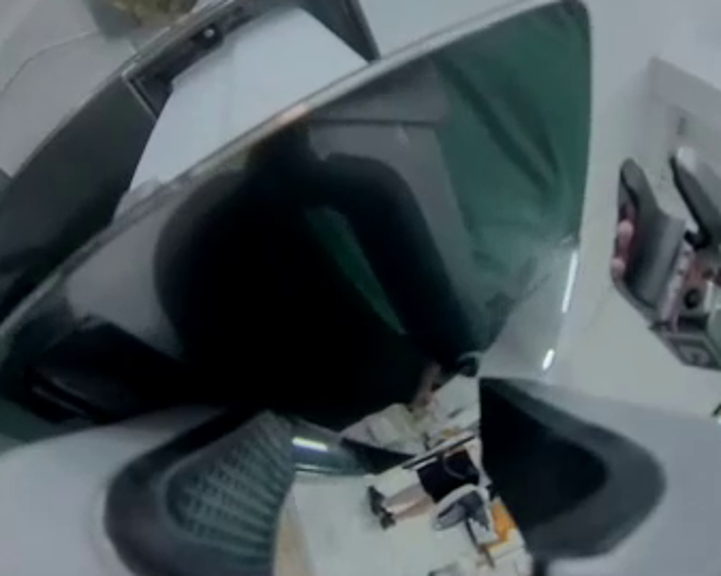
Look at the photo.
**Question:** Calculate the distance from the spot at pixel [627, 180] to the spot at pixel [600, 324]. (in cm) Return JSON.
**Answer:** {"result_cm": 385.2}

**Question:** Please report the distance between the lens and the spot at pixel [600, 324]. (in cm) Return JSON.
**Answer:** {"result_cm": 313.2}

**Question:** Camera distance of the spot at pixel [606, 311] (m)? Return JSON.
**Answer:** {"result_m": 2.969}

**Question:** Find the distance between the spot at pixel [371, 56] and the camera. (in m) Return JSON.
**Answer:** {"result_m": 0.166}

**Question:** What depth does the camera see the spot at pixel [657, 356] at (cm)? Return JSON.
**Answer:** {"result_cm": 241.7}

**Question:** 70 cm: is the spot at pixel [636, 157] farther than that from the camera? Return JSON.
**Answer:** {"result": true}

